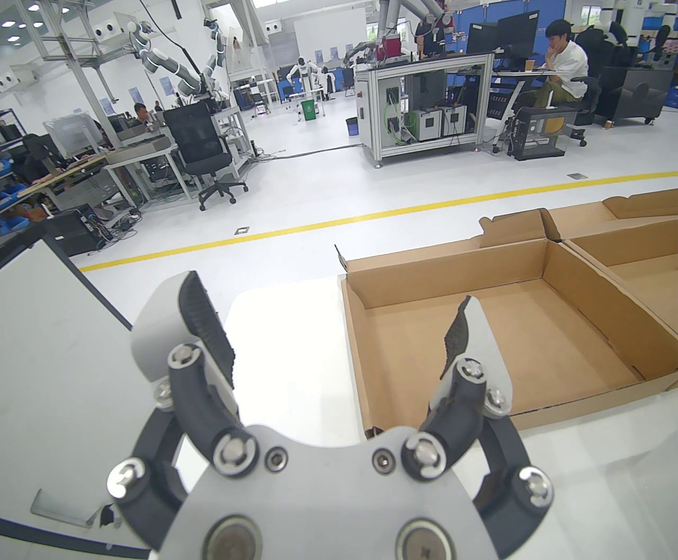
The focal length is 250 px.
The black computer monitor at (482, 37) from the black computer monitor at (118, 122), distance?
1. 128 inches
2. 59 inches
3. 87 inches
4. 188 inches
4
